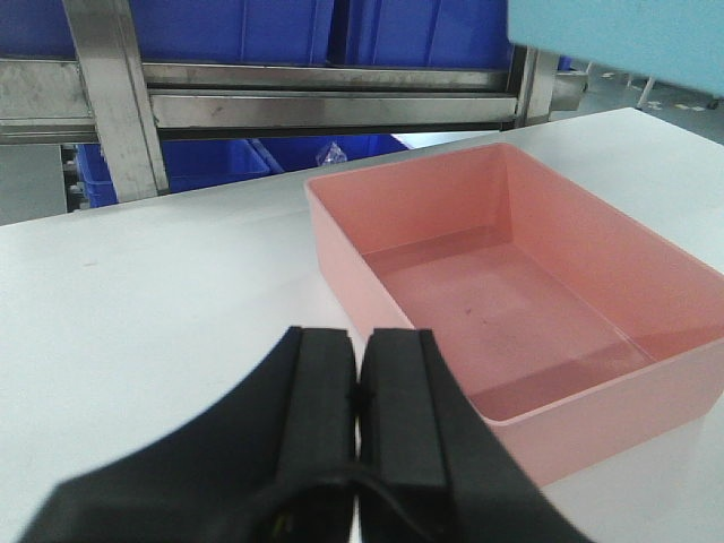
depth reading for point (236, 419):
3.2in
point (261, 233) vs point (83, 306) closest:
point (83, 306)
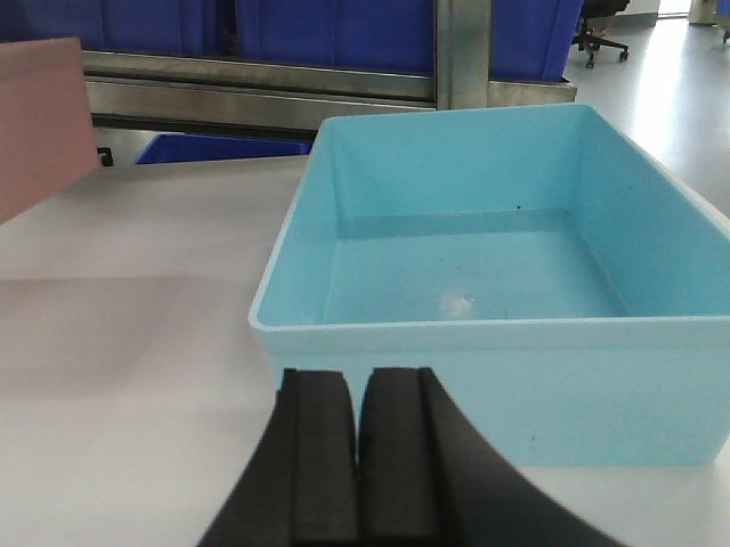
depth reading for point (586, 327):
9.5in
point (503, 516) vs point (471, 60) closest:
point (503, 516)
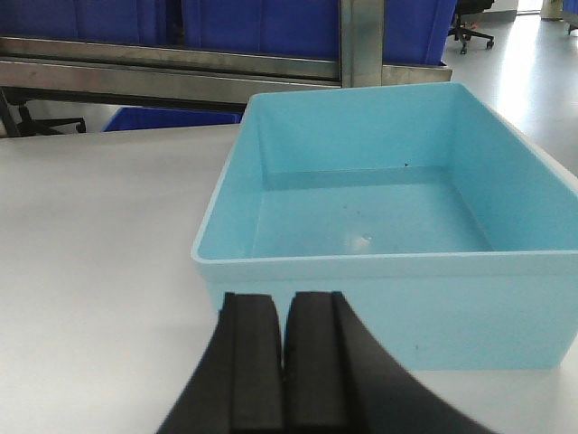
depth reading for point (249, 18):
26.4in
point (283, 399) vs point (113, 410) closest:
point (283, 399)
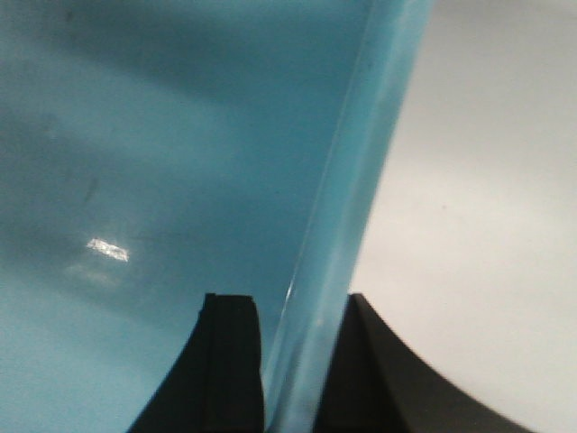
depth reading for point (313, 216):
8.2in
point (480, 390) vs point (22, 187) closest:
point (22, 187)
